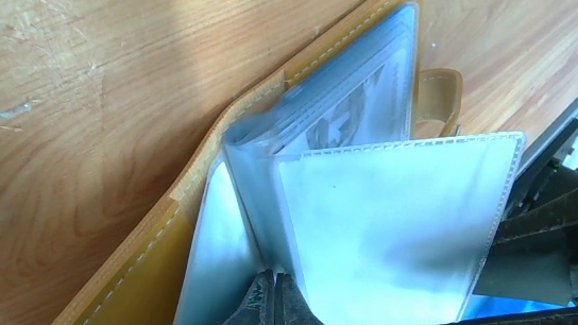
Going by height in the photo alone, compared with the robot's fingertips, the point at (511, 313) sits lower.
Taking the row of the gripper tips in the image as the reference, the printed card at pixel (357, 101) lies above it.
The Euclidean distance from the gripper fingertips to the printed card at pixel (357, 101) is 6.3 centimetres.
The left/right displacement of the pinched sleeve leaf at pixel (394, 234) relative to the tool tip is 3.0 centimetres right.
